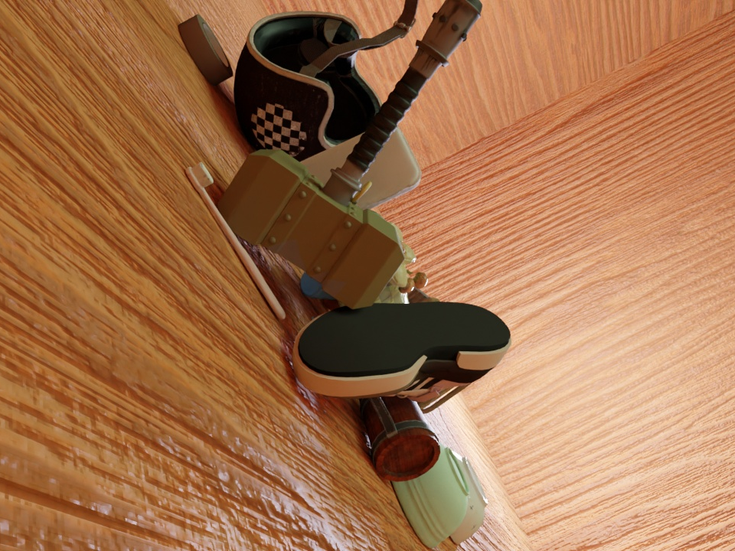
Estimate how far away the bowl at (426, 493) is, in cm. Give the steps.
Edge pixels: (393, 482), (435, 547)
Real size ~ 10.3 cm
Size in the image = sqrt((435 - 393)**2 + (547 - 482)**2) = 77 px
Focal length ~ 700 px
Depth = focal length * real size / size in the image = 700 * 10.3 / 77 = 93.6 cm
